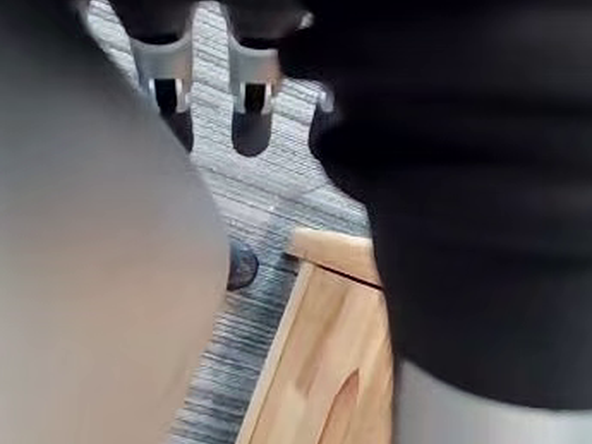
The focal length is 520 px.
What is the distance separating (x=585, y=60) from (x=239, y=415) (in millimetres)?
623

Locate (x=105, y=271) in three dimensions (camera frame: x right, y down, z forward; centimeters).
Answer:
(-2.6, 0.7, 6.7)

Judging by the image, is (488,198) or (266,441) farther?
(266,441)

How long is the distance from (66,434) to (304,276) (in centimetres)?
47.1

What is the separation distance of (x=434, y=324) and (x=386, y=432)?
28.5 cm

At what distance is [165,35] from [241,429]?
20.13 inches

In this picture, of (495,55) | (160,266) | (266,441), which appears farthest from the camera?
(266,441)

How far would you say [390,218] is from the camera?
6.5 centimetres

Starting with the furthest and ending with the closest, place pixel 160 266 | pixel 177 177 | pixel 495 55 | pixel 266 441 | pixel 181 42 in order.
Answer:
pixel 266 441, pixel 181 42, pixel 177 177, pixel 160 266, pixel 495 55

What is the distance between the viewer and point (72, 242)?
0.063 m

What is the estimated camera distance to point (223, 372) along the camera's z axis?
1.976ft

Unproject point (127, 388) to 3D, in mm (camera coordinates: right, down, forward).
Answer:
(-24, 23, 70)

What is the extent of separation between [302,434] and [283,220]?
0.256 m

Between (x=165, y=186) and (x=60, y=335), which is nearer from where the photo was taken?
(x=60, y=335)

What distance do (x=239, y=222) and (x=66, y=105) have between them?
1.716 feet

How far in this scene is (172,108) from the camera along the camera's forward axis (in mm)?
165

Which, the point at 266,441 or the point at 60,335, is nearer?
the point at 60,335

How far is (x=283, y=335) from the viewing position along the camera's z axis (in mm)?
534

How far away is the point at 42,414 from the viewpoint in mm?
59

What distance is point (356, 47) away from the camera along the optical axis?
5.9cm

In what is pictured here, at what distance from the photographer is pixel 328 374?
1.338 feet

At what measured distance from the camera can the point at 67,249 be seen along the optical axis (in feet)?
0.205

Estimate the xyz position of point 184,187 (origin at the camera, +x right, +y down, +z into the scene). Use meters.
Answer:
(-0.022, -0.007, 0.100)
